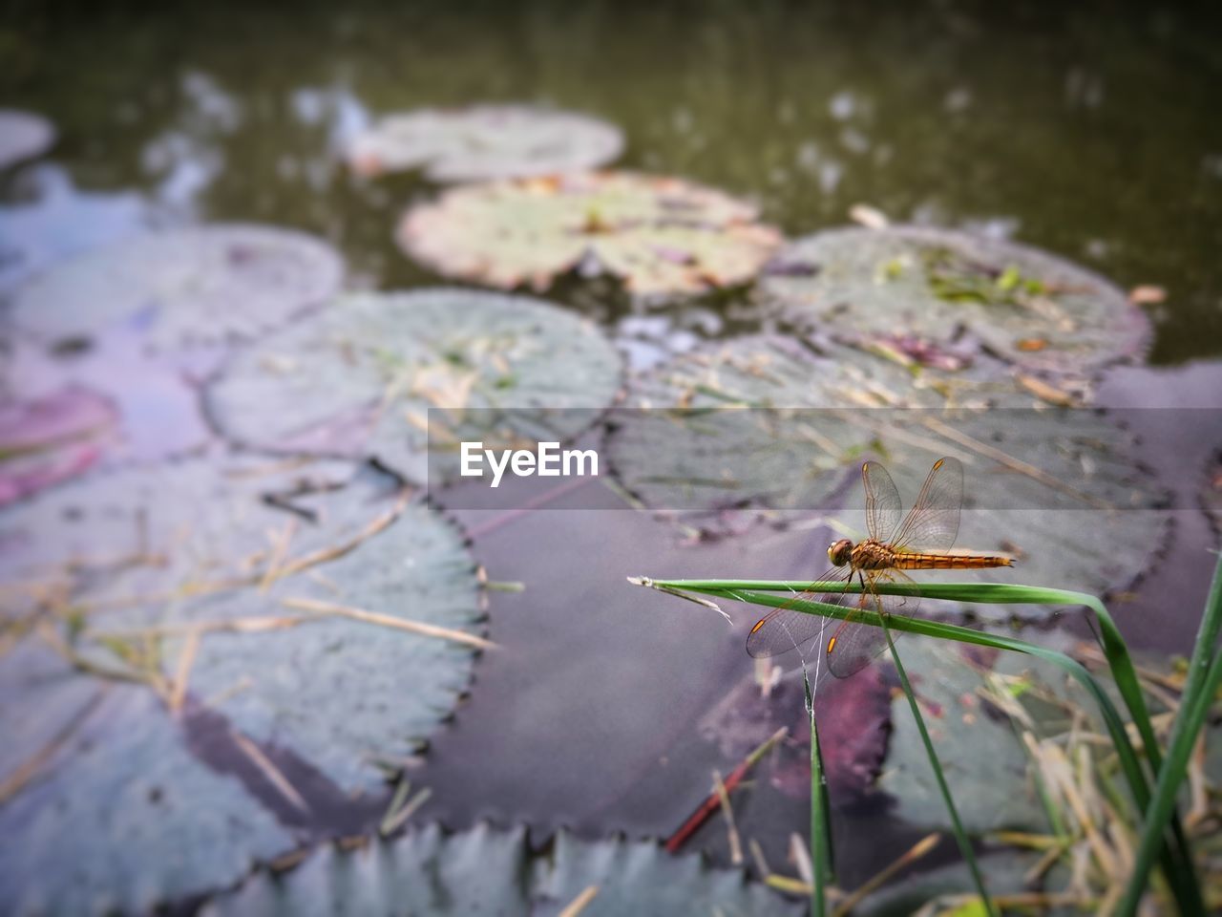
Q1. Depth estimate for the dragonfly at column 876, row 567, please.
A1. 20.6 centimeters

